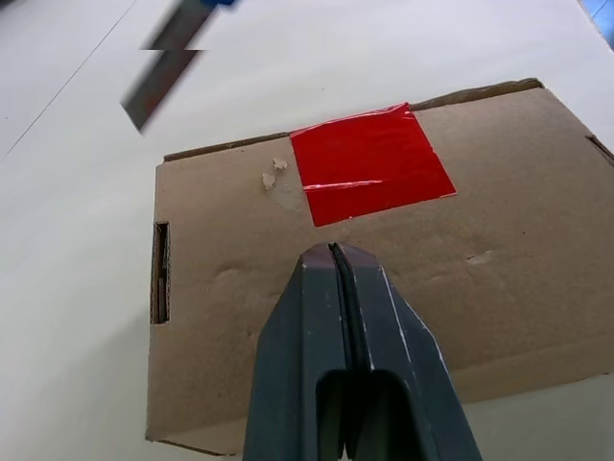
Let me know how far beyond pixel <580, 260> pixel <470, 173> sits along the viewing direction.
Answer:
Pixel <470, 173> is farther by 2.3 cm.
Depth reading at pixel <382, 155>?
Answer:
Somewhere near 12.7 cm.
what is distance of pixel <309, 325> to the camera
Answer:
That's 6.2 cm.
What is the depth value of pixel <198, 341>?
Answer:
Approximately 9.6 cm.
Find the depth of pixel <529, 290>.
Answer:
Estimated at 9.2 cm.
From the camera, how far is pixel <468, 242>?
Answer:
The depth is 10.3 cm.
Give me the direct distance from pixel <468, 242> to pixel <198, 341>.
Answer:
Just about 7.6 cm.
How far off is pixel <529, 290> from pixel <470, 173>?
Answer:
Around 4.2 cm.
